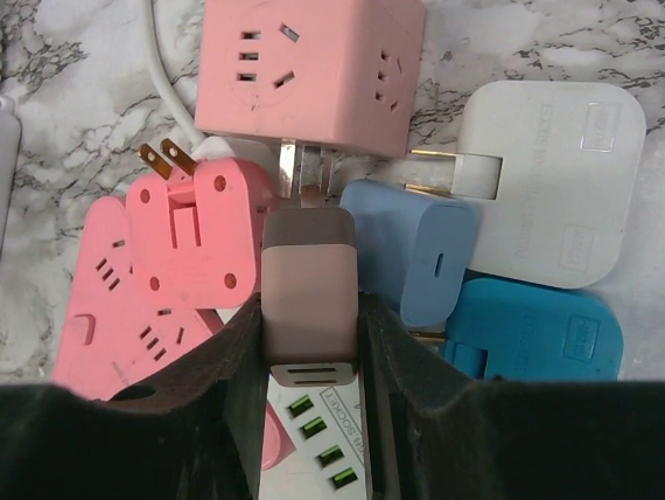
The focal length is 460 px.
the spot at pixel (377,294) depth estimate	5.7 inches.
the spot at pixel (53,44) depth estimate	11.0 inches.
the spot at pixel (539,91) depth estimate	5.7 inches.
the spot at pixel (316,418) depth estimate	7.0 inches.
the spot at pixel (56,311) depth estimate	11.8 inches.
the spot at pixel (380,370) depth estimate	3.5 inches.
